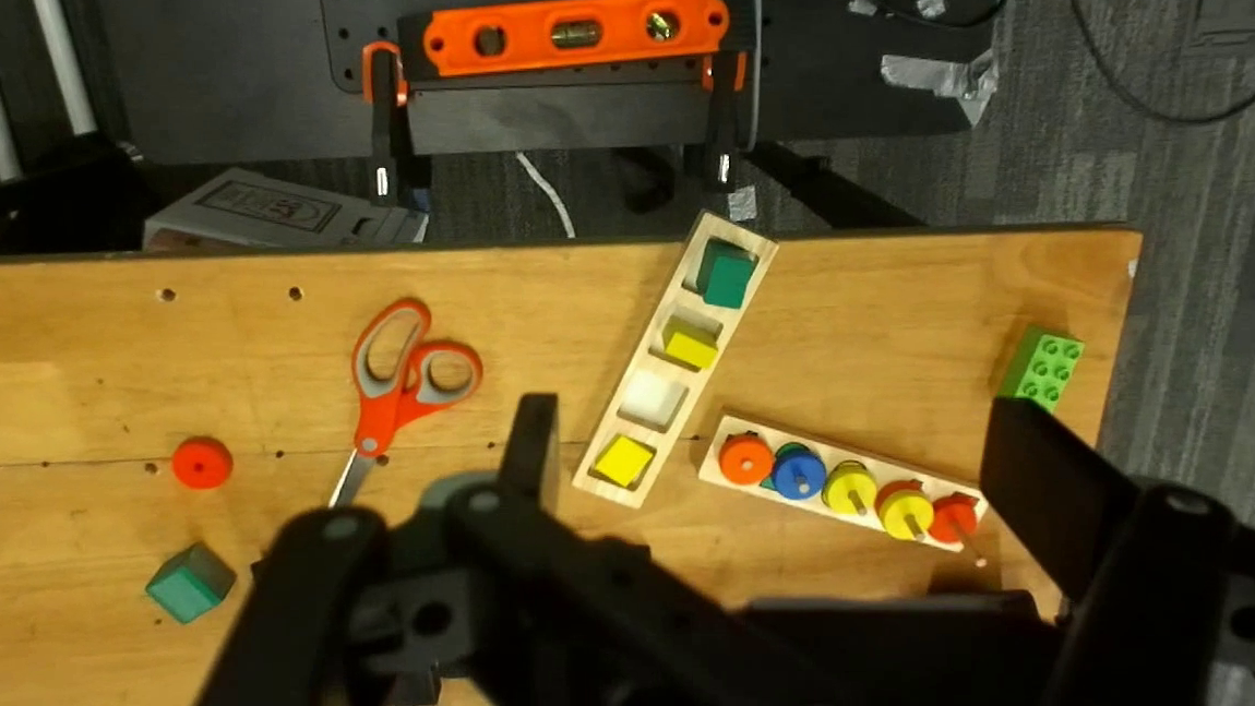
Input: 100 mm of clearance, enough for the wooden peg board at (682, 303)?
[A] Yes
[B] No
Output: [A]
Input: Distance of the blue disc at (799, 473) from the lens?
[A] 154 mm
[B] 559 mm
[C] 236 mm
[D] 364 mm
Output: [B]
